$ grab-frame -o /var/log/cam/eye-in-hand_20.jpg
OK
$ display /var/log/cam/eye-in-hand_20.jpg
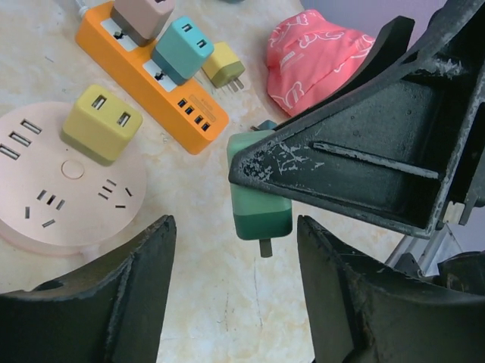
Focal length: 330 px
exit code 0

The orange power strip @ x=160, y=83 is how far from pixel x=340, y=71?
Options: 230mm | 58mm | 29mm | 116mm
230mm
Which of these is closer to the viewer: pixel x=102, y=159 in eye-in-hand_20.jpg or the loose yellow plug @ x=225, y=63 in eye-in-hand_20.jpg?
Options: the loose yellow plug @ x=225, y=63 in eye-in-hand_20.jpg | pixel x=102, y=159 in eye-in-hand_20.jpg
pixel x=102, y=159 in eye-in-hand_20.jpg
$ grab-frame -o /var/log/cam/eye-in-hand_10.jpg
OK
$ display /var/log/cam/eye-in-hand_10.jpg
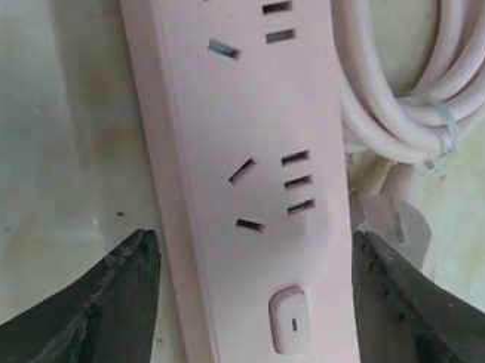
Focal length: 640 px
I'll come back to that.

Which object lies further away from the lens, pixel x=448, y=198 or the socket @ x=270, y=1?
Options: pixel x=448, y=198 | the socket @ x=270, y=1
pixel x=448, y=198
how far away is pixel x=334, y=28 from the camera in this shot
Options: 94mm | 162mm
162mm
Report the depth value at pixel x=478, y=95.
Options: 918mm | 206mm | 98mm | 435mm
206mm
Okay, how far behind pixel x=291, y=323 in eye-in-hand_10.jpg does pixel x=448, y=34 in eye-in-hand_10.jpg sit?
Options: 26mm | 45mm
45mm
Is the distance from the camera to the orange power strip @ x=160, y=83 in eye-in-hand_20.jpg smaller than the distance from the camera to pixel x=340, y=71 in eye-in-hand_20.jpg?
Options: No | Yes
Yes
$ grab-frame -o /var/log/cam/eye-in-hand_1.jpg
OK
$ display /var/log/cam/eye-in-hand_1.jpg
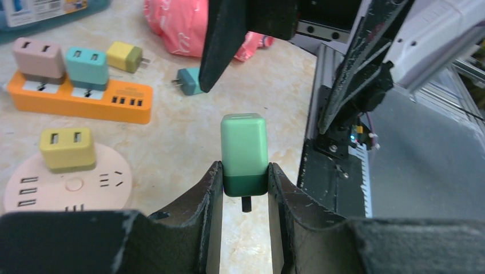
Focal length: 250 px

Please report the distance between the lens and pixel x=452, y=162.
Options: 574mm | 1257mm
574mm
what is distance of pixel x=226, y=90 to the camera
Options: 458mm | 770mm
458mm
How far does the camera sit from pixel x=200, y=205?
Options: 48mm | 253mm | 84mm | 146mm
84mm
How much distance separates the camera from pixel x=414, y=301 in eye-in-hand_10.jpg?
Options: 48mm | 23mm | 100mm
100mm
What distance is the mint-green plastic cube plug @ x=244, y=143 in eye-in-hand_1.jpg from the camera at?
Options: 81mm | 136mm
136mm
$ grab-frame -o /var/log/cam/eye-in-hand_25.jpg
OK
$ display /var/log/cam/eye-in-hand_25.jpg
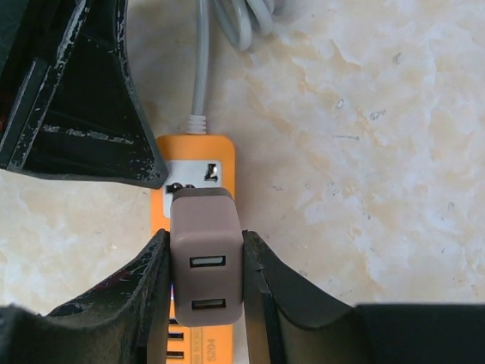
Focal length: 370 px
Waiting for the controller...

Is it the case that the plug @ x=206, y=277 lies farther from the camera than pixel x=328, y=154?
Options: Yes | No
No
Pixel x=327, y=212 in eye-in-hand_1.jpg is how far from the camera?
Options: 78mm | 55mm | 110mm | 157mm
78mm
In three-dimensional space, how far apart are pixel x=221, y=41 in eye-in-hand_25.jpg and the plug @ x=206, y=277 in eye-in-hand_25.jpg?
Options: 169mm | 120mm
169mm
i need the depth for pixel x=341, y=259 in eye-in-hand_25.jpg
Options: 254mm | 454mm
254mm
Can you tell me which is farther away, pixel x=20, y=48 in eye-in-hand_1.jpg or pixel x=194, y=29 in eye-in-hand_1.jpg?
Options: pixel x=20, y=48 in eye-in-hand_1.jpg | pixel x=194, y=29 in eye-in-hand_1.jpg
pixel x=194, y=29 in eye-in-hand_1.jpg
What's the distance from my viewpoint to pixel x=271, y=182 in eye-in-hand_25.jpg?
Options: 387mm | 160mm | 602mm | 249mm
249mm
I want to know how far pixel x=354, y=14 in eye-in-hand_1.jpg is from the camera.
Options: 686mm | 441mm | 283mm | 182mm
182mm
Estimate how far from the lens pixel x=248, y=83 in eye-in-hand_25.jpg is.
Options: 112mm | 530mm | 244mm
244mm
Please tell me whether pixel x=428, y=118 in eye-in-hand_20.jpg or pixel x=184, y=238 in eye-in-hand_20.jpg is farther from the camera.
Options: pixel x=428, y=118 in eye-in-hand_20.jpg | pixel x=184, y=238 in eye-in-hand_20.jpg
pixel x=184, y=238 in eye-in-hand_20.jpg
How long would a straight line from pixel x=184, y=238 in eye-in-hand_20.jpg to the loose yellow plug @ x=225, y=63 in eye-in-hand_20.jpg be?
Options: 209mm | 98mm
209mm
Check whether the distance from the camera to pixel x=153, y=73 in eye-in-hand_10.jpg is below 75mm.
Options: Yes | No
No
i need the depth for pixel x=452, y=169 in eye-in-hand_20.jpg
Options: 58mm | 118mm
118mm
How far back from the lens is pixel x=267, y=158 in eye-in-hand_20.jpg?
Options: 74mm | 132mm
132mm
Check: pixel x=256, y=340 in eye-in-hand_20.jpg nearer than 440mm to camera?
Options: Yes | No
Yes
